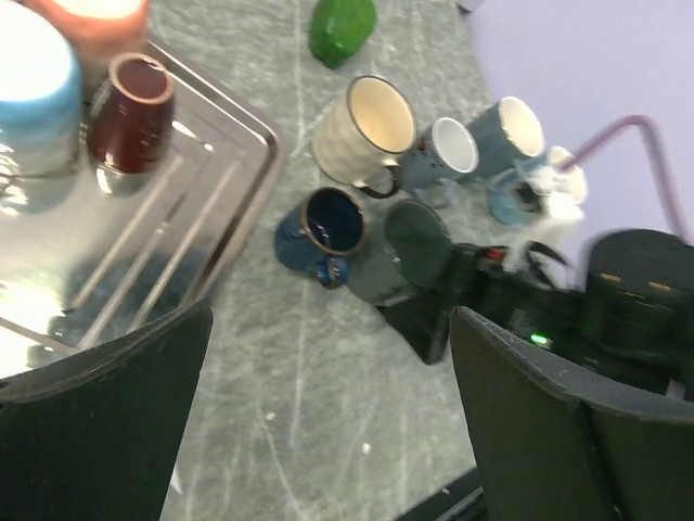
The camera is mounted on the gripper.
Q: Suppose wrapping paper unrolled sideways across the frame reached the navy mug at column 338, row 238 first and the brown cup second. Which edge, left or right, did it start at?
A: right
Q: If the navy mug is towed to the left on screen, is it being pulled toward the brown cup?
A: yes
